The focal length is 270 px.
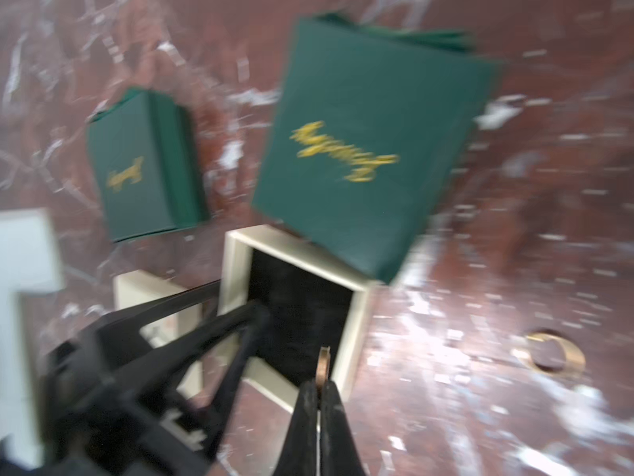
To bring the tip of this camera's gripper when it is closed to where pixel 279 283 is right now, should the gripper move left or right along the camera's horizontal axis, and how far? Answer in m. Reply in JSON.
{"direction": "left", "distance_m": 0.024}

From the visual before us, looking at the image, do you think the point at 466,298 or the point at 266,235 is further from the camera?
the point at 266,235

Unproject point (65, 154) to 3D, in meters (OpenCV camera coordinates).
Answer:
(-0.283, -0.088, 0.299)

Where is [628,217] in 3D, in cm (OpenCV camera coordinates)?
(12.2, -0.7, 10.5)

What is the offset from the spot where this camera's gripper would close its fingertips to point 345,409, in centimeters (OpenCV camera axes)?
(1.9, 5.5, 8.2)

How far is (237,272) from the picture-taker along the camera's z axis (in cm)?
17.3

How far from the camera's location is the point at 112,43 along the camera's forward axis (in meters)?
0.233

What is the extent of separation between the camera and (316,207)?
125 mm

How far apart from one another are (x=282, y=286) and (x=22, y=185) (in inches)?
17.40

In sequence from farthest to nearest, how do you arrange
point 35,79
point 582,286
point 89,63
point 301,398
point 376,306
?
1. point 35,79
2. point 89,63
3. point 376,306
4. point 582,286
5. point 301,398

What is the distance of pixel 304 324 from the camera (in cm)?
16.0

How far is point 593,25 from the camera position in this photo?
103 mm

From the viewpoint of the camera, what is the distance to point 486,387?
0.137m

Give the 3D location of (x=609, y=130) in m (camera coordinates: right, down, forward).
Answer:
(0.114, -0.039, 0.104)

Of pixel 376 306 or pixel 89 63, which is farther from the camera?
pixel 89 63

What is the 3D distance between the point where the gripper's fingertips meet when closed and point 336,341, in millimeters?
58

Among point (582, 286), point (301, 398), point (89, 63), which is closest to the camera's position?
point (301, 398)

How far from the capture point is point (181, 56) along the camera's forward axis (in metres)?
0.199

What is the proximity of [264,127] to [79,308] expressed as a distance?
1.140 feet

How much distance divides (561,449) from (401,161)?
148 millimetres

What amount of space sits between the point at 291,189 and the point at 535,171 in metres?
0.108

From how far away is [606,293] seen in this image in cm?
11.1

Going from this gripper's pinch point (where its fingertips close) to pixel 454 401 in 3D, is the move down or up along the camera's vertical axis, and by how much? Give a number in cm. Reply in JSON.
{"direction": "down", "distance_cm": 3.2}

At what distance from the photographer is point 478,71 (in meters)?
0.091

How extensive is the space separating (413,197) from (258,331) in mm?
119

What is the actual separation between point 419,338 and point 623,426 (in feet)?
0.278

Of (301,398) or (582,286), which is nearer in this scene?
(301,398)
